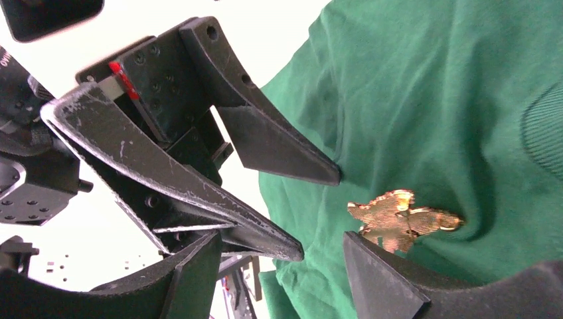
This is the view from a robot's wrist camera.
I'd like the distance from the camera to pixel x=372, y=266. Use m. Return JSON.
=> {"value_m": 0.096}
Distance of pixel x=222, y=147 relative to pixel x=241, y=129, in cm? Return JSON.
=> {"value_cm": 3.3}
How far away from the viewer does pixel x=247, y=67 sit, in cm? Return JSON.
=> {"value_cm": 37.1}
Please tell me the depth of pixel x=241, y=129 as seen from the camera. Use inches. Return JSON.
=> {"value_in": 7.3}
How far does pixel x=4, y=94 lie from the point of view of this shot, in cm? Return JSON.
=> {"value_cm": 15.8}
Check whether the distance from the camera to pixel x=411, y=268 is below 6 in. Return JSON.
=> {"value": true}
